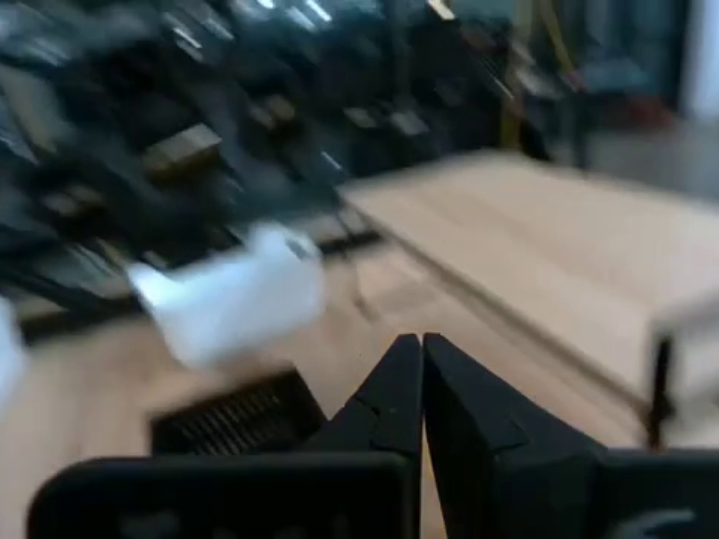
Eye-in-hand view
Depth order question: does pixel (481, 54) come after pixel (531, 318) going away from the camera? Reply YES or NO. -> YES
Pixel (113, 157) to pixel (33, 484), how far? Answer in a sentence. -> It's about 285 millimetres.
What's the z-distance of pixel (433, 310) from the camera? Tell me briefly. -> Close to 566 millimetres.
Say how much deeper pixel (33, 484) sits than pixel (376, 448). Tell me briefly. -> Roughly 349 millimetres.
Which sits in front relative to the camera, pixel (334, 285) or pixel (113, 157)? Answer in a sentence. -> Pixel (113, 157) is closest.
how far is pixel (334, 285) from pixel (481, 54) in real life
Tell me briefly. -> Roughly 2180 millimetres.
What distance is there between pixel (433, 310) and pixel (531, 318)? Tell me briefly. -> About 316 millimetres apart.
